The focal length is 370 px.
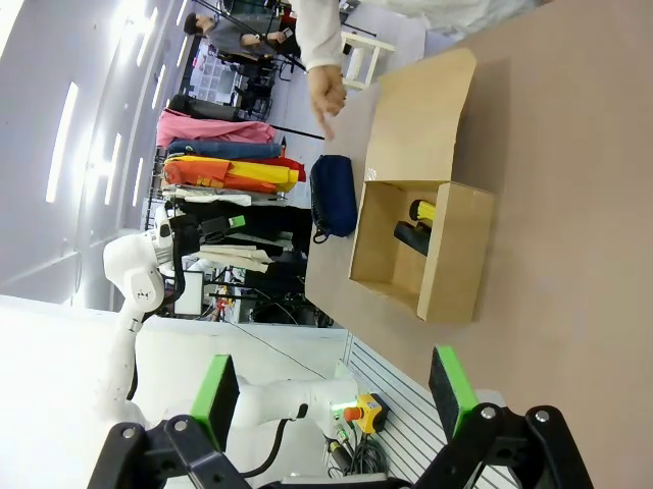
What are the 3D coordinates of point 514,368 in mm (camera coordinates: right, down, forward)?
(231, 144, 404)

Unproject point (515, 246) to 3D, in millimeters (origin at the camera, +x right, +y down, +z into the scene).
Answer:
(238, -7, 429)

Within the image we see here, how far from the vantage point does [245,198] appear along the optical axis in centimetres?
195.3

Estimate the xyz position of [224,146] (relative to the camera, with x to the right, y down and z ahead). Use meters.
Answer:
(-0.559, -0.575, 1.909)

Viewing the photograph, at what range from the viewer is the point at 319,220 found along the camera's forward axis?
0.848 meters

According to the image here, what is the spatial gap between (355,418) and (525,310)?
0.610 m

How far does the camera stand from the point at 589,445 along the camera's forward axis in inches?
11.03

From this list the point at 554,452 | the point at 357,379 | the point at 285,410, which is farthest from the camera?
the point at 357,379

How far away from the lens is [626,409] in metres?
0.252

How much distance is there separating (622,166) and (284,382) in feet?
3.030

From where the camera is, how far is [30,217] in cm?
222.6

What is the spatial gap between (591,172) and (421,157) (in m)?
0.237

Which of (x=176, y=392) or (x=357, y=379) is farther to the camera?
(x=176, y=392)

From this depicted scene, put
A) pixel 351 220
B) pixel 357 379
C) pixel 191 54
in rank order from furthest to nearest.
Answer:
pixel 191 54
pixel 357 379
pixel 351 220

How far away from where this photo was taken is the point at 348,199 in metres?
0.850

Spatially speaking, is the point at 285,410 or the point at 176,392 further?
the point at 176,392

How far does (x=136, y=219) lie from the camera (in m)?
6.059

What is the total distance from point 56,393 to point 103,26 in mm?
3321

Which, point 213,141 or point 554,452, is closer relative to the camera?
point 554,452

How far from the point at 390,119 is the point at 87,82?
360.0 cm

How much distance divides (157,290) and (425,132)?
2.138 ft

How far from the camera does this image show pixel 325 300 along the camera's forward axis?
3.230ft

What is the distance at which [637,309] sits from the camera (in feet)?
0.869
